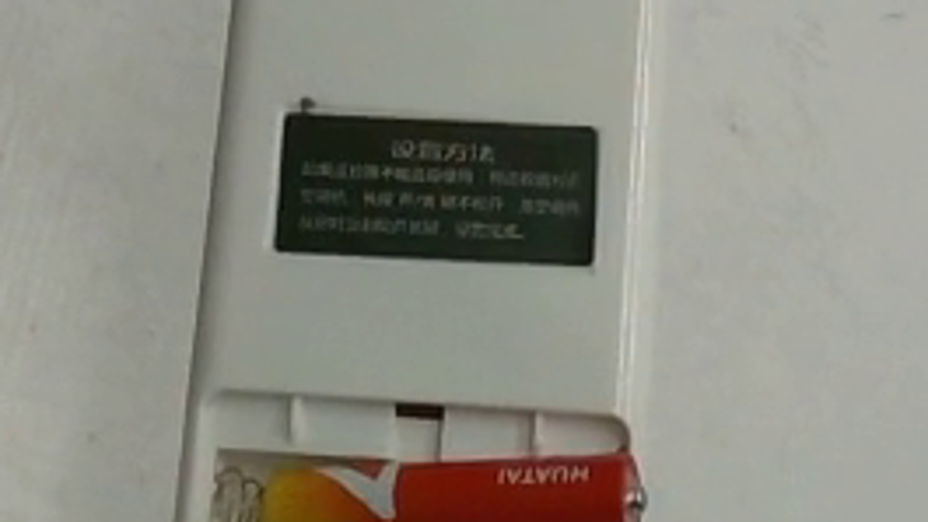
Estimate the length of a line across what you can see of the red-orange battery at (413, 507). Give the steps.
Real size ≈ 4.2 cm
Edge pixels: (263, 513), (641, 499)
Apparent size = √((641 - 263)² + (513 - 499)²) = 378 px
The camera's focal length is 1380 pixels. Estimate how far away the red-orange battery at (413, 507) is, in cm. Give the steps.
Depth = focal length × real size / apparent size = 1380 × 4.2 / 378 = 15.3 cm
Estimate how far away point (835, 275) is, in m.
0.62
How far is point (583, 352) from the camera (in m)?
0.16
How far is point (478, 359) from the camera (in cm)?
15.7
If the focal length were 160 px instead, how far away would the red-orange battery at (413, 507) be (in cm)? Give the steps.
Depth = focal length × real size / apparent size = 160 × 4.2 / 378 = 1.8 cm
